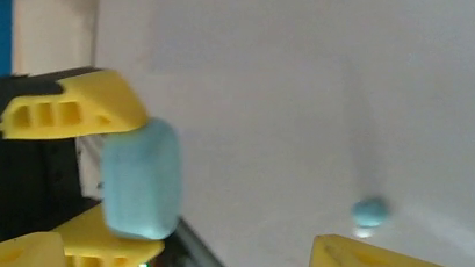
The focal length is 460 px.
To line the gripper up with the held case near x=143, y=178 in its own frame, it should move 1.8 cm left and 4.6 cm down.
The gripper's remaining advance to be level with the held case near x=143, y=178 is 8.6 cm.
